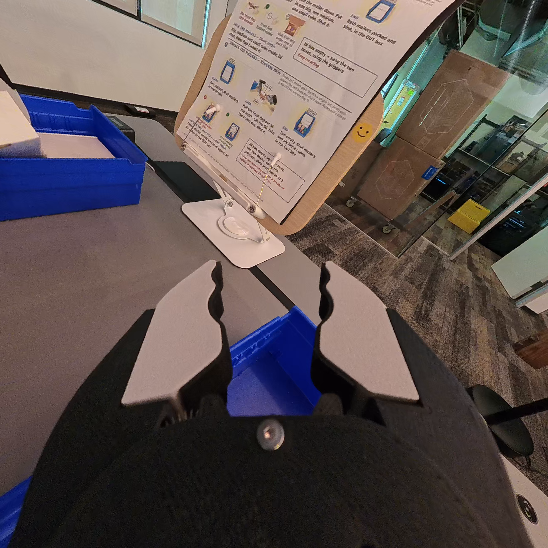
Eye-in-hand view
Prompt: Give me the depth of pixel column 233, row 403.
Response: 29.5 cm.

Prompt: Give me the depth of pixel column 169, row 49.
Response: 249.3 cm.

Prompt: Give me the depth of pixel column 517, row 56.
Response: 406.9 cm.

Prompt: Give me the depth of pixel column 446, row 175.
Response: 436.1 cm.

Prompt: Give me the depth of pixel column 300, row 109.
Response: 33.5 cm.

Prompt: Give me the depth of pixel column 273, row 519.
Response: 3.9 cm.

